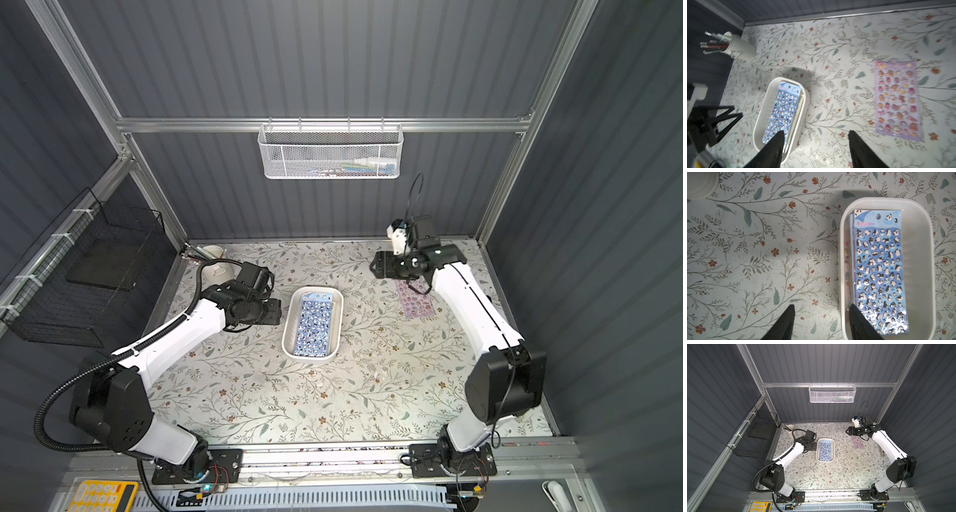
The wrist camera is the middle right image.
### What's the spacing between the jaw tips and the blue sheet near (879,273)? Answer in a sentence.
The fingertips are 5.2 in from the blue sheet near (879,273).

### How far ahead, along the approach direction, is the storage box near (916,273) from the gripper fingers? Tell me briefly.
Something like 3.3 in.

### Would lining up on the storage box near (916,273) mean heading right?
Yes.

